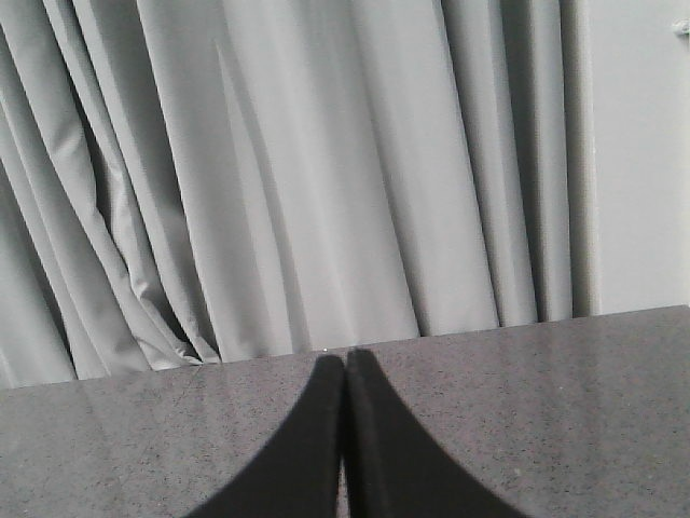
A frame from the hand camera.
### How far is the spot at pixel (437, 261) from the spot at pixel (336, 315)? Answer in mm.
~164 millimetres

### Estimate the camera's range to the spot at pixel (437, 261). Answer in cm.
~72.6 centimetres

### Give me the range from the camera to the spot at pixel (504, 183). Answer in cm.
~67.6 centimetres

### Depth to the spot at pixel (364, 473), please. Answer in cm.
~7.1 centimetres

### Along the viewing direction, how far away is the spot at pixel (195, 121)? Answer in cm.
~68.0 centimetres

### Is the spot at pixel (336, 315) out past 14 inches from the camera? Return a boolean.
True

